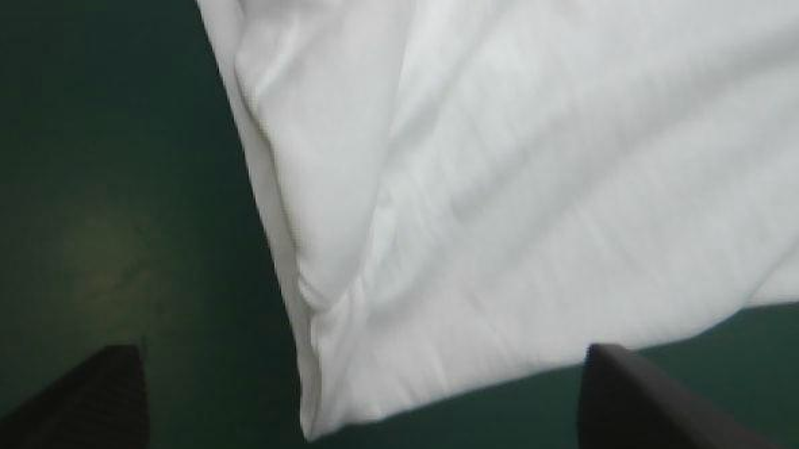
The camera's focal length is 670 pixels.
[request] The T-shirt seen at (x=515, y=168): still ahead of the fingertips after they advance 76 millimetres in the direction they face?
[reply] Yes.
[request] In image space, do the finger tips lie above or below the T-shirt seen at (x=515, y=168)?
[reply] Below.
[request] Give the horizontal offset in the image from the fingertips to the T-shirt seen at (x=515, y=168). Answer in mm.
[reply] right by 51
